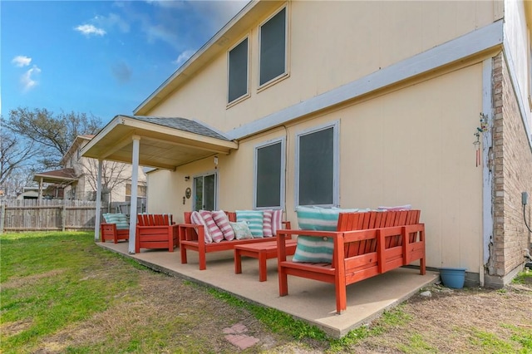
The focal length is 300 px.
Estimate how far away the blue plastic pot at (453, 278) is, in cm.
373.6
